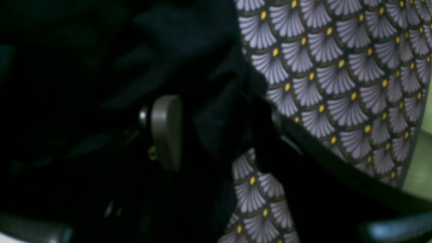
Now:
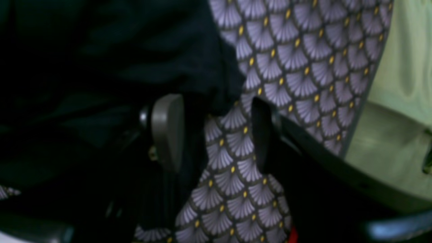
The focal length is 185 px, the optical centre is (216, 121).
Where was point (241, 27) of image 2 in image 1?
[275, 49]
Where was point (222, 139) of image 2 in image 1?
[253, 177]
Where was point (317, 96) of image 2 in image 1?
[366, 126]
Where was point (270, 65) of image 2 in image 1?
[309, 92]
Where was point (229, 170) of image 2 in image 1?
[261, 213]
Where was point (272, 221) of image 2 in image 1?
out of view
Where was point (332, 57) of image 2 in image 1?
[383, 81]
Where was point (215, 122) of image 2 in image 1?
[245, 156]
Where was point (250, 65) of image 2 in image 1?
[287, 92]
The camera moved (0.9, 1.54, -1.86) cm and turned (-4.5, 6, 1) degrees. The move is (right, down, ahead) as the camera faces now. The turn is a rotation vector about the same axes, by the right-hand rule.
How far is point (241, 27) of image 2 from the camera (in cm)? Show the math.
Same point in image 1: (275, 49)
Lens distortion: small
Corrected for the turn = (275, 49) rotated by (4.5, -6, -1) degrees = (255, 33)
Disparity in x = 255 - 241 = 14 px
Pixels from centre = 255 - 216 = 39 px
Depth = (focal length × move right - pixels from centre × move ahead) / disparity = (185 × 0.9 - 39 × (-1.86)) / 14 = (166.5 - (-72.54)) / 14 = 239.04 / 14 = 17.1 cm
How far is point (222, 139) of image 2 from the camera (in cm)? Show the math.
Same point in image 1: (253, 177)
Lens distortion: small
Corrected for the turn = (253, 177) rotated by (4.5, -6, -1) degrees = (233, 160)
Disparity in y = 160 - 139 = 21 px
Pixels from centre = 160 - 121 = 39 px
Depth = (focal length × move down - pixels from centre × move ahead) / disparity = (185 × 1.54 - 39 × (-1.86)) / 21 = (284.9 - (-72.54)) / 21 = 357.44 / 21 = 17.0 cm
